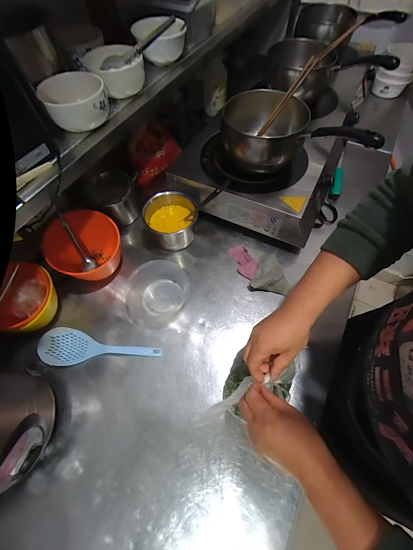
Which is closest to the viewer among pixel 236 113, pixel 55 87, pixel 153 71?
pixel 55 87

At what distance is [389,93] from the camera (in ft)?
3.186

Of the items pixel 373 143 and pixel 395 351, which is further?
pixel 373 143

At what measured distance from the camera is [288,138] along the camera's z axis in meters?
0.513

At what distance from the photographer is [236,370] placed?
0.461 metres

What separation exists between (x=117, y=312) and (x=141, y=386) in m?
0.179

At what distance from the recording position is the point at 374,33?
910 mm

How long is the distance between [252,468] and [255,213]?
20.63 inches

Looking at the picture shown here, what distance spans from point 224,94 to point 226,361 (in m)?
0.948

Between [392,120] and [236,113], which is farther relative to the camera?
[392,120]

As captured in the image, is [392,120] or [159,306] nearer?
[159,306]

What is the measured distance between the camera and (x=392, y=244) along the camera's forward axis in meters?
0.330

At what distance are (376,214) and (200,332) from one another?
0.393 m

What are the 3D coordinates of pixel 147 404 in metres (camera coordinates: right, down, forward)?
(-0.120, 0.261, 0.473)

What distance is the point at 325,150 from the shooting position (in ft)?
2.727

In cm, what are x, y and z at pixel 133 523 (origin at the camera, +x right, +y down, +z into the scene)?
(-12.2, 41.1, 38.7)

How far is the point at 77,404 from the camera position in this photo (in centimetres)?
47.8

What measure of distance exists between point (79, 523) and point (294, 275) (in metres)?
0.640

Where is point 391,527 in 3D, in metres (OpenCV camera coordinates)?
(0.197, 0.269, 0.249)

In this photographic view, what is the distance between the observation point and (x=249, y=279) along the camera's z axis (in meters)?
0.593

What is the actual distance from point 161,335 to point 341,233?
407 mm

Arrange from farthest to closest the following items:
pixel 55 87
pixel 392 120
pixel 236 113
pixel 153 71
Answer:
pixel 392 120 → pixel 236 113 → pixel 153 71 → pixel 55 87

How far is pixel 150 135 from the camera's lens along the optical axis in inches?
27.39
